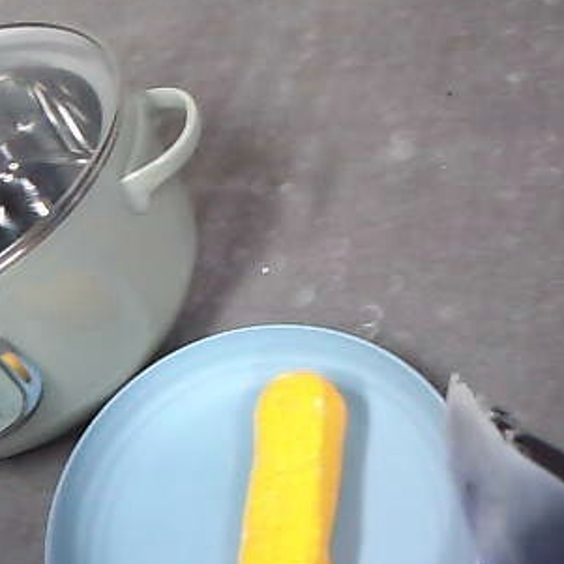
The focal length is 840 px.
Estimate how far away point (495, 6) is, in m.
0.591
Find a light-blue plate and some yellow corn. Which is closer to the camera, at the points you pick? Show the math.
Light-blue plate: pixel (147, 523), depth ≈ 41.1 cm
Yellow corn: pixel (295, 514), depth ≈ 35.3 cm
Comparison: 35.3 < 41.1
Closer: yellow corn
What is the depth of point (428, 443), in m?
0.387
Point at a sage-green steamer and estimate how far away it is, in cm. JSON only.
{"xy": [92, 282], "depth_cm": 40.8}
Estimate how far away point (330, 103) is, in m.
0.585
